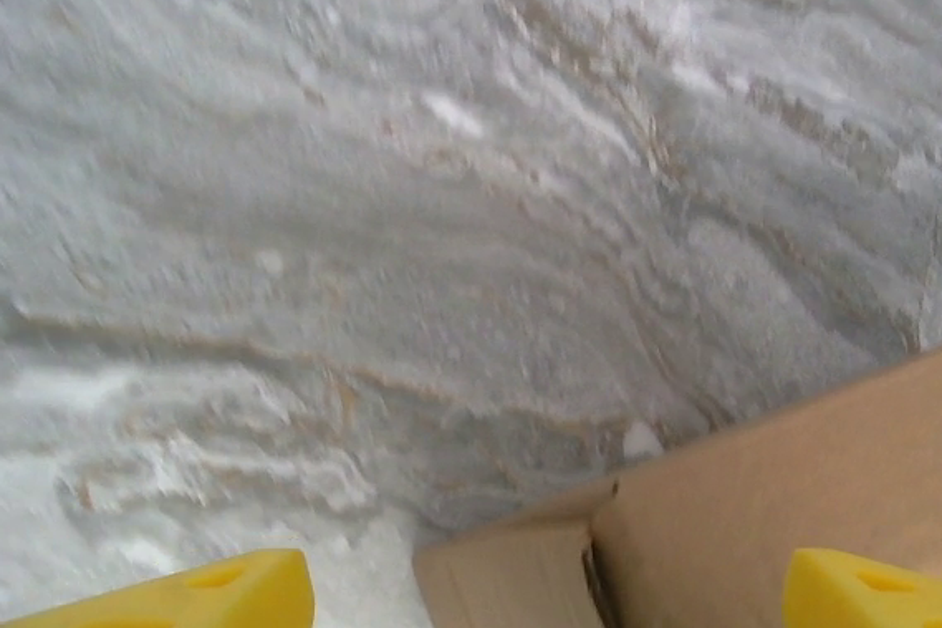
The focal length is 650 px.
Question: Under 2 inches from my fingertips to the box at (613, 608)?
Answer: Yes

